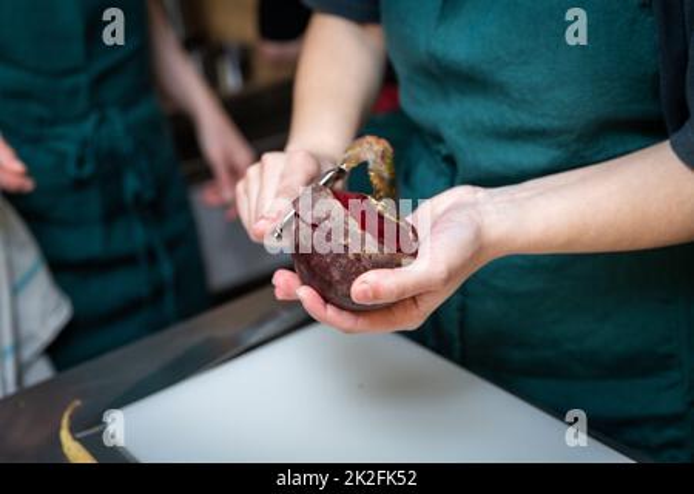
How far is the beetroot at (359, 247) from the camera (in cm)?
66.2
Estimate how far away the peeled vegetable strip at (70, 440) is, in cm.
79.2
